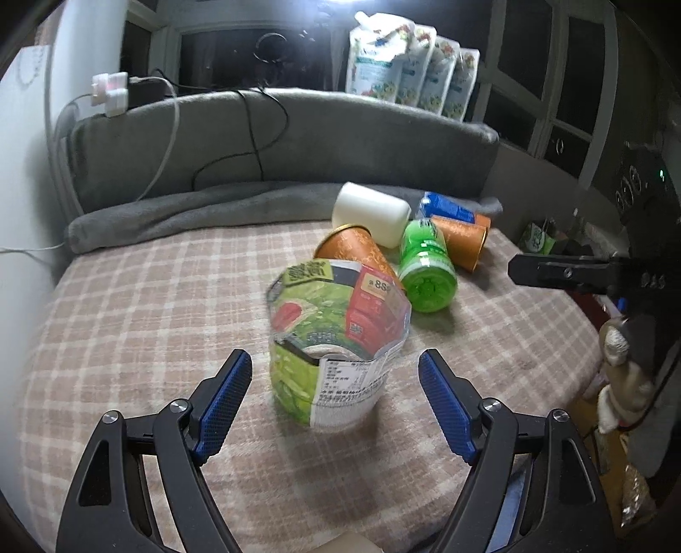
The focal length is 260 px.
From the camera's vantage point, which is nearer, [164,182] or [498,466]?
[498,466]

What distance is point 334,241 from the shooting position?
0.846 feet

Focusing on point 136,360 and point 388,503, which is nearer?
point 388,503

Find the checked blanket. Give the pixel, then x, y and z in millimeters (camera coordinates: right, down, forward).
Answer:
(148,306), at (-202, 25, 230)

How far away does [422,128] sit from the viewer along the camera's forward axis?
1.267 ft

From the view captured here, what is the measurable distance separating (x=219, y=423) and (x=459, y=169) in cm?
56.7

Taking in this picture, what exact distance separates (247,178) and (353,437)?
369 mm

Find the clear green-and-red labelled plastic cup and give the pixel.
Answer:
[336,340]

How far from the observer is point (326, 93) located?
1.056 ft

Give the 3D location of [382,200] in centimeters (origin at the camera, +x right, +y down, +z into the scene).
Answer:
(6.3, -11.1, 33.4)

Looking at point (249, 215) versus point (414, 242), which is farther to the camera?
point (249, 215)

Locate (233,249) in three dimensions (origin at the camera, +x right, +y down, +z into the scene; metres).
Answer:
(-0.135, -0.044, 0.325)

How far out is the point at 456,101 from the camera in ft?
1.53

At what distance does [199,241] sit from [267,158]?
0.521 feet

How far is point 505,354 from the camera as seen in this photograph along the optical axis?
0.24 m

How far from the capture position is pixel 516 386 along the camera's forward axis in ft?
0.70

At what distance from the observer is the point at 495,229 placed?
489 mm

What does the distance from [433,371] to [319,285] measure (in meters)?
0.07

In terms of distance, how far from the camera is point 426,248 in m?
0.27
